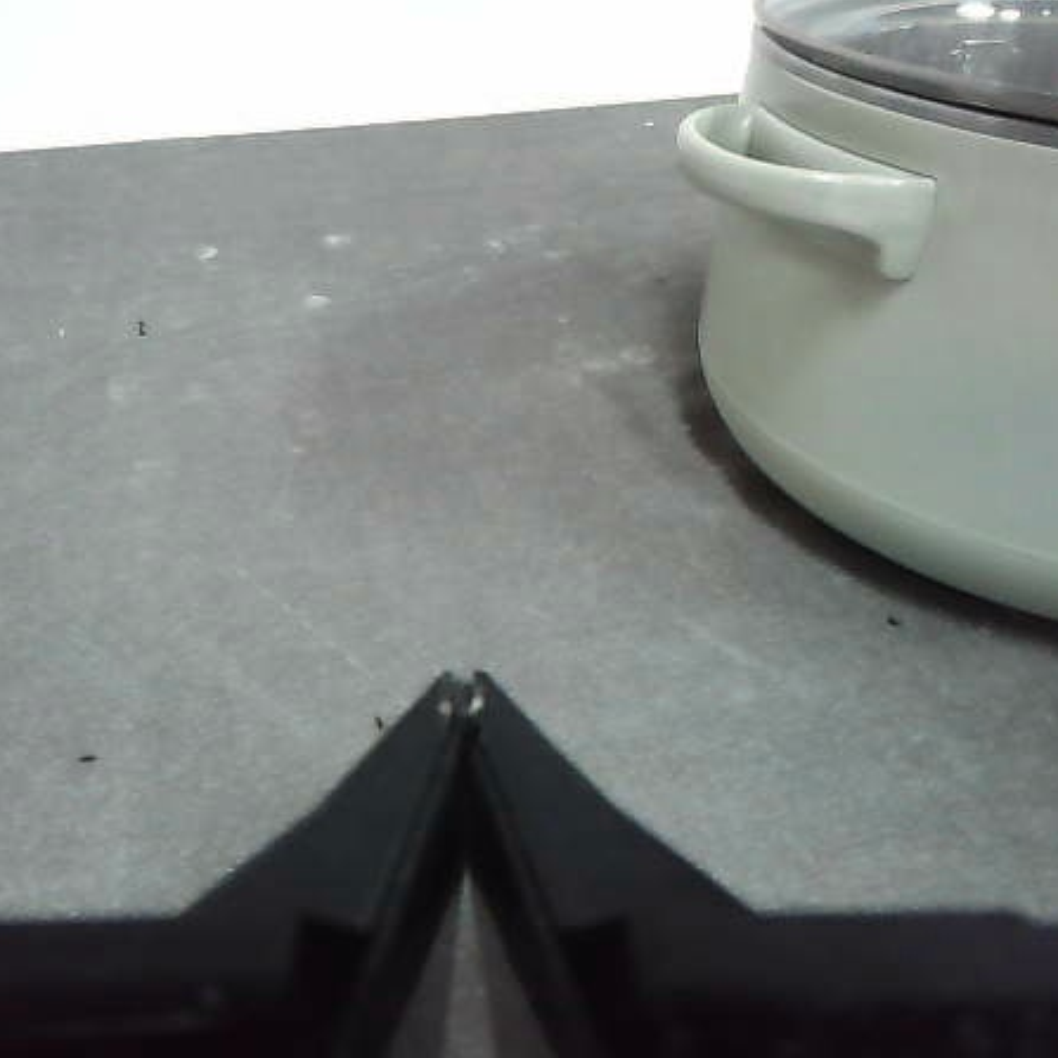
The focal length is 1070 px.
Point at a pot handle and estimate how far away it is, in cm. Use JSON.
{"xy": [810, 178], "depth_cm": 24.6}
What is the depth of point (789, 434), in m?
0.307
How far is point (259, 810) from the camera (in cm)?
25.1
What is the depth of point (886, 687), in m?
0.280
